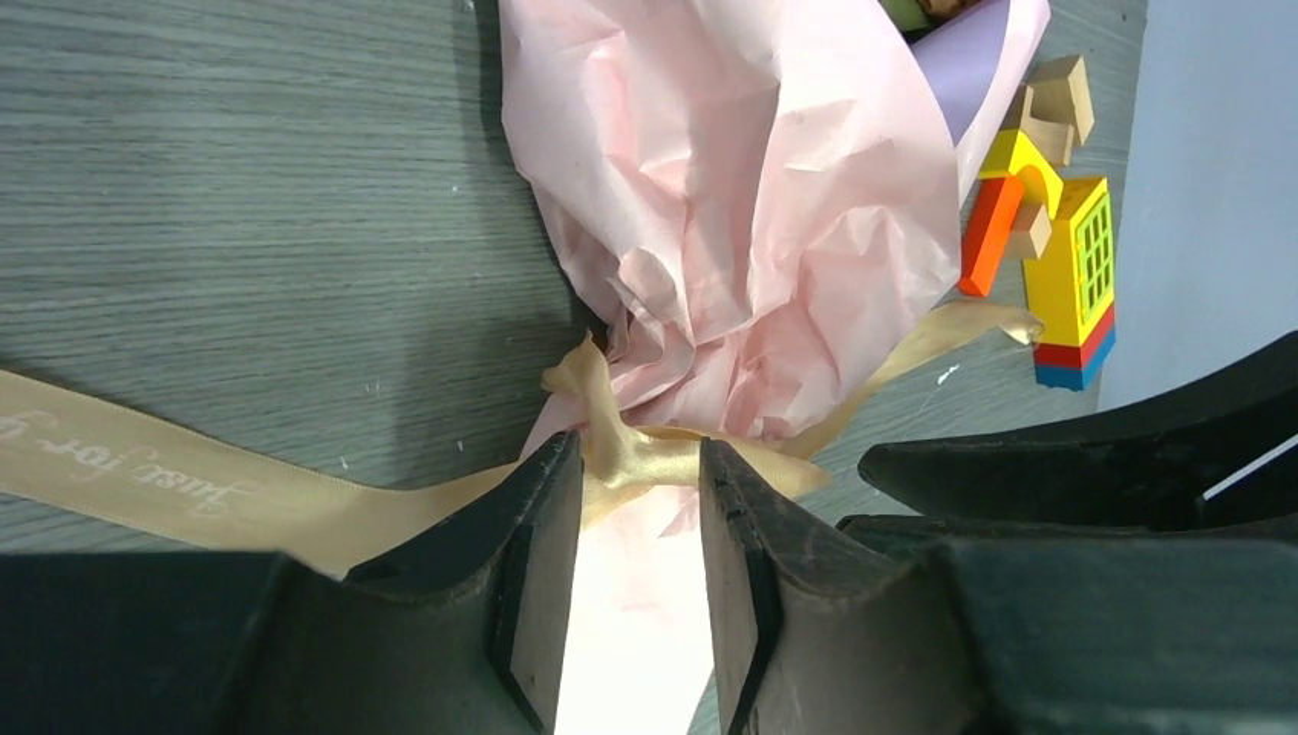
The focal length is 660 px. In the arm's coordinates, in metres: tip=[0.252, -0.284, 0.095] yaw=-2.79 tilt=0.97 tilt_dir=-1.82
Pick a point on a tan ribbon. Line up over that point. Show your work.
Tan ribbon: pixel (106, 463)
Where the gripper would land: (476, 403)
Offset right in the picture ≈ -0.092 m
Offset up in the picture ≈ -0.005 m
Picture right, in the arm's axes = (cos(yaw), sin(yaw)) = (cos(-2.79), sin(-2.79)) = (-0.939, -0.344)
Picture up, in the arm's axes = (-sin(yaw), cos(yaw)) = (0.344, -0.939)
Move = offset right * picture right + offset up * picture up = -0.092 * (-0.939, -0.344) + (-0.005) * (0.344, -0.939) = (0.085, 0.036) m
New position = tip + move = (0.252, -0.284) + (0.085, 0.036) = (0.337, -0.248) m
Distance to move = sqrt(0.085^2 + 0.036^2) = 0.092 m
Lined up before moving (within 0.02 m)? 0.092 >= 0.02, so no
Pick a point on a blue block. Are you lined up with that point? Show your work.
Blue block: pixel (1070, 378)
Where the gripper would land: (476, 403)
Offset right in the picture ≈ 0.443 m
Offset up in the picture ≈ -0.027 m, ignoring height (the point only appears above the landing spot because of the viewpoint)
Picture right, in the arm's axes = (cos(yaw), sin(yaw)) = (cos(-2.79), sin(-2.79)) = (-0.939, -0.344)
Picture up, in the arm's axes = (-sin(yaw), cos(yaw)) = (0.344, -0.939)
Move = offset right * picture right + offset up * picture up = 0.443 * (-0.939, -0.344) + (-0.027) * (0.344, -0.939) = (-0.425, -0.127) m
New position = tip + move = (0.252, -0.284) + (-0.425, -0.127) = (-0.173, -0.411) m
Distance to move = sqrt((-0.425)^2 + (-0.127)^2) = 0.444 m
Lined up (within 0.02 m)? 0.444 >= 0.02, so no
